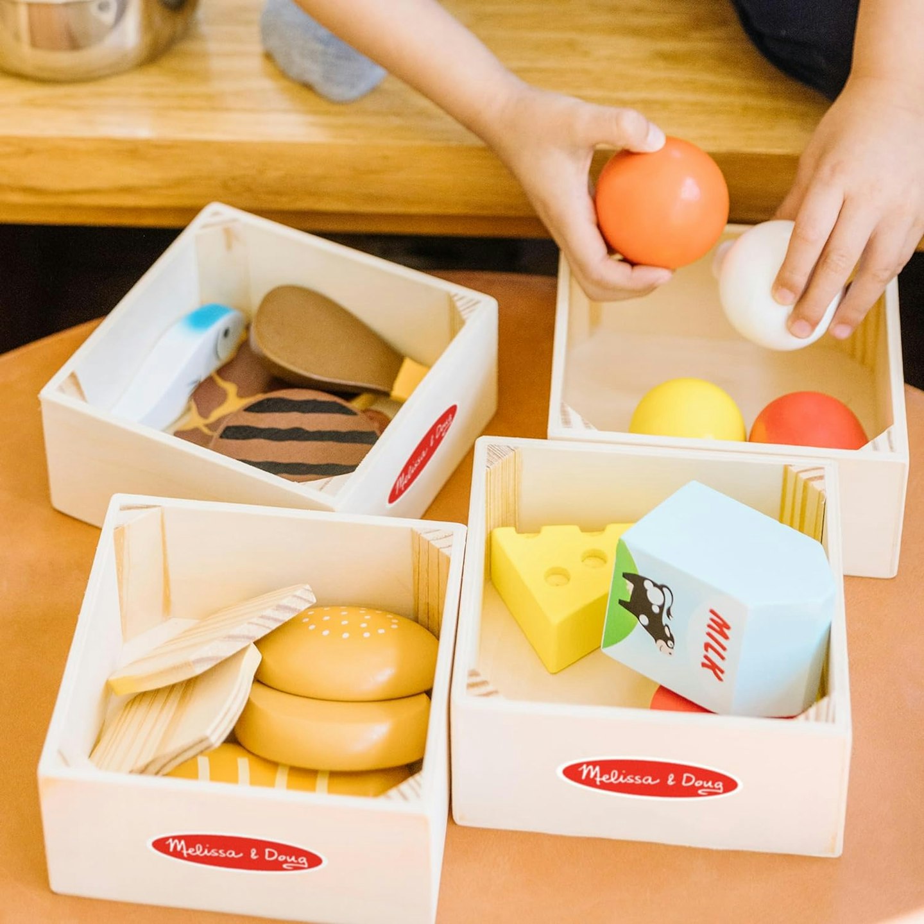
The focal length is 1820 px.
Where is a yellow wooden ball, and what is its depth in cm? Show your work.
Location: (688, 412)
Edge pixels: (636, 409), (743, 418)
Apparent size = √((743 − 636)² + (418 − 409)²) = 107 px
True size ≈ 3.8 cm
Distance = focal length × true size ÷ apparent size = 1820 × 3.8 ÷ 107 = 64.6 cm
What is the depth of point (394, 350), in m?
0.730
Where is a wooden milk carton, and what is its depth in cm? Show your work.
Location: (720, 605)
Edge pixels: (625, 531), (821, 679)
Apparent size = √((821 − 625)² + (679 − 531)²) = 246 px
True size ≈ 7.5 cm
Distance = focal length × true size ÷ apparent size = 1820 × 7.5 ÷ 246 = 55.5 cm
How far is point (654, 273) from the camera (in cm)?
66.0
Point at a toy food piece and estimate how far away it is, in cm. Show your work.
Location: (283, 774)
Edge pixels: (174, 768), (403, 781)
Apparent size = √((403 − 174)² + (781 − 768)²) = 229 px
True size ≈ 7.1 cm
Distance = focal length × true size ÷ apparent size = 1820 × 7.1 ÷ 229 = 56.4 cm
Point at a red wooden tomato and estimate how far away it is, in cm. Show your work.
Location: (661, 204)
Edge pixels: (597, 213), (727, 195)
Apparent size = √((727 − 597)² + (213 − 195)²) = 131 px
True size ≈ 4.7 cm
Distance = focal length × true size ÷ apparent size = 1820 × 4.7 ÷ 131 = 65.3 cm
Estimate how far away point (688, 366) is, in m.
0.731
